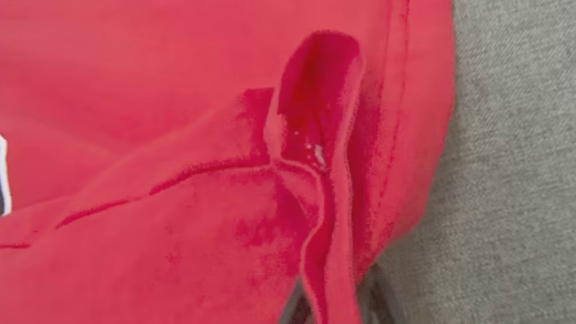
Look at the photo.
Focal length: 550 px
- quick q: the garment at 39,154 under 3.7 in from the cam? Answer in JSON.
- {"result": false}
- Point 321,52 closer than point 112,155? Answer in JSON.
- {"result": true}
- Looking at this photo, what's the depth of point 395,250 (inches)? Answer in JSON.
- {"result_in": 5.1}
